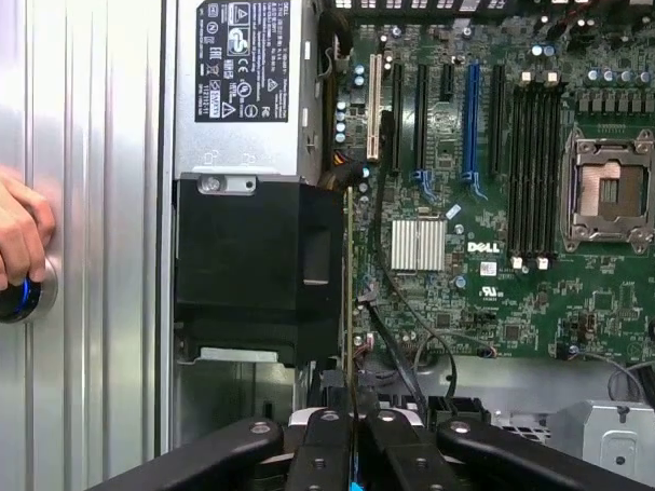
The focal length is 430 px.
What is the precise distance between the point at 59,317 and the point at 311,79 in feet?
1.093

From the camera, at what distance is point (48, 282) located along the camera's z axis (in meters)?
0.400

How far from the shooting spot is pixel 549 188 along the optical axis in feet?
1.149

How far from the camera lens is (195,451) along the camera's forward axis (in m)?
0.088

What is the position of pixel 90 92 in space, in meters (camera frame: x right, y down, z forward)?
(-0.226, -0.146, 0.405)

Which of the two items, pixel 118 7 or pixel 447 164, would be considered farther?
pixel 118 7

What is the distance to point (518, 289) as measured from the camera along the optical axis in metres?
0.358

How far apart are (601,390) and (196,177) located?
37.8 centimetres

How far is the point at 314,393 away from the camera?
1.017 feet

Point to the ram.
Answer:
(348, 346)

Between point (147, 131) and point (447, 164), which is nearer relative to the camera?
point (447, 164)

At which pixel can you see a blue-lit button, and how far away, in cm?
(15,297), 37.8 cm

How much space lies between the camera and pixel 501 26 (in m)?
0.356

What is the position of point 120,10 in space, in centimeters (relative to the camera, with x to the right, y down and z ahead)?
(-19.4, -22.1, 40.0)

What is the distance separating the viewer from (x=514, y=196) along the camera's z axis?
35.5cm

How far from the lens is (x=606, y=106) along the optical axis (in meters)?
0.343

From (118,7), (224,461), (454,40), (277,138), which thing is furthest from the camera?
(118,7)

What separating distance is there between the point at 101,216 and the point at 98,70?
0.452 ft

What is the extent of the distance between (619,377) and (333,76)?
0.360 meters
